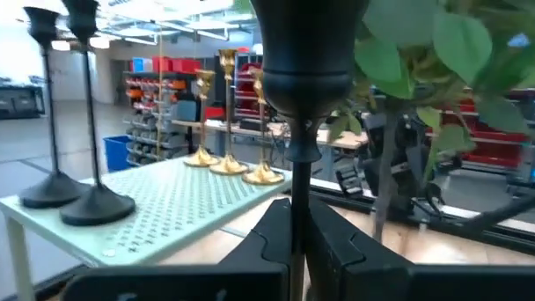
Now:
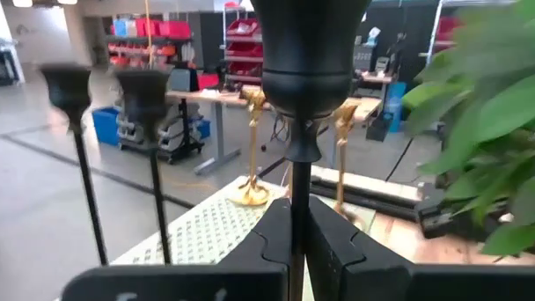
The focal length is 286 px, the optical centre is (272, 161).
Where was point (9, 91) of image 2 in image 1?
[34, 122]
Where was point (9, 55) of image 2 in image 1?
[40, 91]
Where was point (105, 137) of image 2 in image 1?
[114, 165]
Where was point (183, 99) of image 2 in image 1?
[189, 128]
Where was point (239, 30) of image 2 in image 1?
[249, 72]
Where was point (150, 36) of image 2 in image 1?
[162, 71]
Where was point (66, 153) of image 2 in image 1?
[79, 177]
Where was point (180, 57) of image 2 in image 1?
[189, 91]
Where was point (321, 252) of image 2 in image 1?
on the gripper
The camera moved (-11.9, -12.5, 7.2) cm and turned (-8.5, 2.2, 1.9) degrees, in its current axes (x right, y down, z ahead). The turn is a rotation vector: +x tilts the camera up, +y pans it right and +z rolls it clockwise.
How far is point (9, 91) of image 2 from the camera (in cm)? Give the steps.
In image 1: (34, 122)
Lens distortion: small
Without the rotation = (34, 122) rotated by (8.5, -2.2, -1.9) degrees = (5, 84)
Disparity in y = 84 - 91 = -7 px, too small to triangulate
Estimated depth ≈ 522.6 cm
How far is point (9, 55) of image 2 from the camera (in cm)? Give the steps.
In image 1: (40, 91)
Lens distortion: small
Without the rotation = (40, 91) rotated by (8.5, -2.2, -1.9) degrees = (6, 49)
Disparity in y = 49 - 55 = -6 px, too small to triangulate
Estimated depth ≈ 518.9 cm
